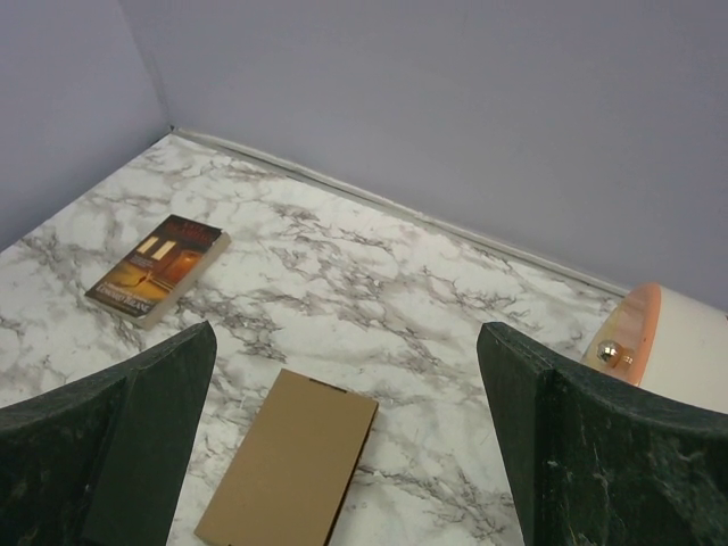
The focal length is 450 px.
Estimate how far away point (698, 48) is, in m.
0.447
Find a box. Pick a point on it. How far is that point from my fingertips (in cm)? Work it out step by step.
Where the fingertips would meet: pixel (345, 330), depth ≈ 14.9 cm
Box: pixel (279, 495), depth ≈ 47.5 cm
Ahead = object depth - fingertip depth = 47.5 - 14.9 = 32.6 cm
Right of the fingertips ≈ -8.6 cm
Down from the fingertips ≈ 21.7 cm
Straight-line distance = √(ahead² + right² + down²) = √(32.6² + (-8.6)² + 21.7²) = 40.1 cm
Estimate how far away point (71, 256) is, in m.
0.742
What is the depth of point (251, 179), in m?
0.860
